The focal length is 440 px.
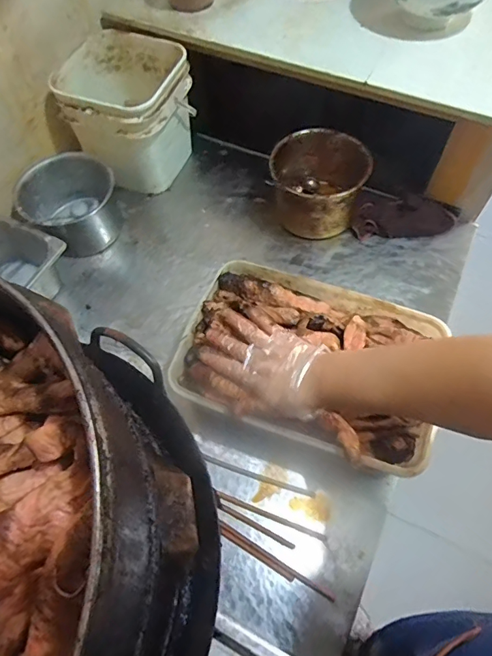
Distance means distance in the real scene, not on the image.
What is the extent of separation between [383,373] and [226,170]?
0.624 metres

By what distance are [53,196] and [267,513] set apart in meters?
0.674

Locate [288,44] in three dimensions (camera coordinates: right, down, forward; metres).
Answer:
(0.071, -0.477, 0.749)

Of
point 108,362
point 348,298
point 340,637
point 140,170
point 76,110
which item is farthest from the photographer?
point 140,170

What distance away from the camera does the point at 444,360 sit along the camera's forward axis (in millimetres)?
409

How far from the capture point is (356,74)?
704 mm

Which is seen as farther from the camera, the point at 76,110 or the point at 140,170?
the point at 140,170

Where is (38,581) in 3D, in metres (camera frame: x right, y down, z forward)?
(-0.122, 0.149, 0.260)

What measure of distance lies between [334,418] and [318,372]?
0.087m

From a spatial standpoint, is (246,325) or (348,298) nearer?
(246,325)

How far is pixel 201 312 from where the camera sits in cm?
64.5

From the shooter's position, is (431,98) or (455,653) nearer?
(455,653)

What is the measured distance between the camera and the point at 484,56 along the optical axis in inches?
27.85

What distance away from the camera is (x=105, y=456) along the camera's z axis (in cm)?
22.9

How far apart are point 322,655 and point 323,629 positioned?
2.8cm

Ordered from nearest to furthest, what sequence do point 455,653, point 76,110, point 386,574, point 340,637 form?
point 455,653 < point 340,637 < point 76,110 < point 386,574

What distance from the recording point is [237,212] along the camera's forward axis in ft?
2.866

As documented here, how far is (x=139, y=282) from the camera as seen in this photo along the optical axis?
794 mm

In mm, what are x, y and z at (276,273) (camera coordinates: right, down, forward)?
(46, -83, 680)

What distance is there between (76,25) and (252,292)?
1.889ft

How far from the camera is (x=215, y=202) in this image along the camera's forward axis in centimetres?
87.6

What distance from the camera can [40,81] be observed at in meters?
0.769

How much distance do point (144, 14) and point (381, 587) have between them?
4.758 feet
